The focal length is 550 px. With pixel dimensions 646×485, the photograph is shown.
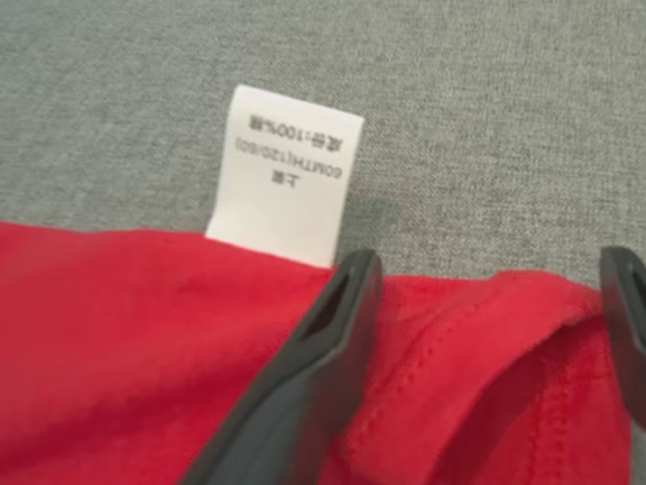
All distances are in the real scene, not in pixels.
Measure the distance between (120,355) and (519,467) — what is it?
73 mm

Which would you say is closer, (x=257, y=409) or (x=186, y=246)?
(x=257, y=409)

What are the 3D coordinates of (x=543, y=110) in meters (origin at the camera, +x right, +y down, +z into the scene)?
(0.054, -0.033, 0.129)

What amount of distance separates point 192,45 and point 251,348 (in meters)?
0.105

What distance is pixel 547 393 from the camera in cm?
9.3

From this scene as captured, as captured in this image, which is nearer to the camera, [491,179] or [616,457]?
[616,457]

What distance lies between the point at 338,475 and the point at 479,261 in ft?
0.160

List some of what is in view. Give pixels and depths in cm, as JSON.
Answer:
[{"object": "white care label", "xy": [284, 177], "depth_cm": 10.9}]

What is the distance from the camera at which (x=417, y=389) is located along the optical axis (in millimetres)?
93

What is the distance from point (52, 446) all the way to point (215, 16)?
12.5 cm

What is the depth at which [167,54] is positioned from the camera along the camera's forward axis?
172 millimetres

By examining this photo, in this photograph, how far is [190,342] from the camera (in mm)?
107

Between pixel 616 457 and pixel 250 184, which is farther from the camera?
pixel 250 184

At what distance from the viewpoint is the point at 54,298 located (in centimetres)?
12.4

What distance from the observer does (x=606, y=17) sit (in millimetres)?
142

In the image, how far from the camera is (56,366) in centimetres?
11.4

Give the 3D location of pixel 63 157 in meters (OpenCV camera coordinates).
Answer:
(-0.063, -0.022, 0.157)

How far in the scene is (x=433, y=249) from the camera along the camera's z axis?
11.7 centimetres
